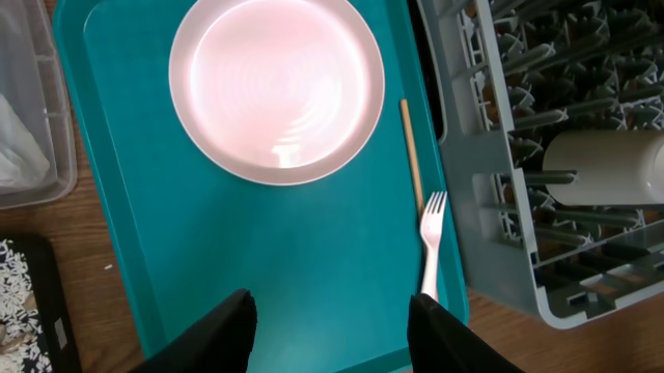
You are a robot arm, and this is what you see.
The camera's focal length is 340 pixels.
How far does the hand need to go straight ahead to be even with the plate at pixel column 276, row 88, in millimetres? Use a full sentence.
Along where the gripper points, the separation between its tips and the plate at pixel column 276, row 88 is 246 mm.
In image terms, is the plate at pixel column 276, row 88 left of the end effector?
yes
